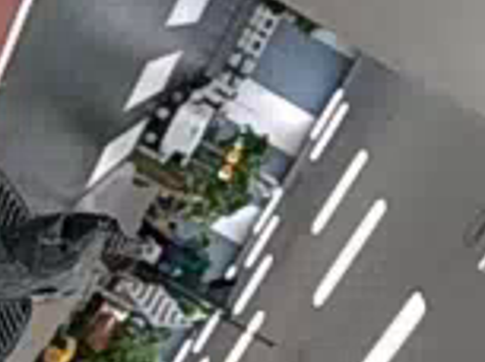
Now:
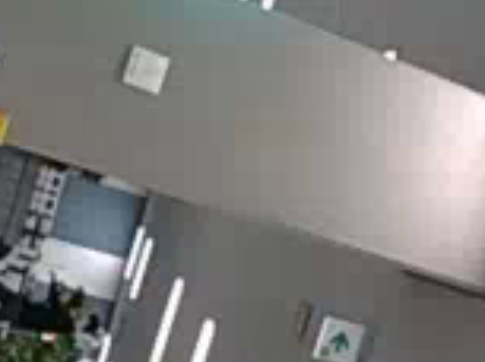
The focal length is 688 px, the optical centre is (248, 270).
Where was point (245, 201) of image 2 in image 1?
[457, 86]
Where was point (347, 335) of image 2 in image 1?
out of view
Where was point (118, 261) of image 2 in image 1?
[309, 120]
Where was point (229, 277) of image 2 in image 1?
[415, 163]
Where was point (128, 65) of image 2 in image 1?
out of view
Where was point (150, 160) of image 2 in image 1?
[367, 17]
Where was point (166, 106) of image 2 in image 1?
out of view
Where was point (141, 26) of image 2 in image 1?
out of view
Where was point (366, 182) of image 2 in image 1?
out of view
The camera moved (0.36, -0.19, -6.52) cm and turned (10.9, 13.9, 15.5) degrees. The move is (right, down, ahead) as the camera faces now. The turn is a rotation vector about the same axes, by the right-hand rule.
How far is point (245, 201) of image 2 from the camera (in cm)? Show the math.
Same point in image 1: (457, 86)
Lens distortion: small
With the camera's turn undone = (457, 86) rotated by (-10.9, -13.9, -15.5) degrees = (246, 200)
Parallax in x = 246 - 245 = 1 px, too small to triangulate
Depth by eye ≈ 235.0 cm
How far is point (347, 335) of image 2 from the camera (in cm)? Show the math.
Same point in image 1: out of view, so can't triangulate
Depth by eye ≈ 354.1 cm
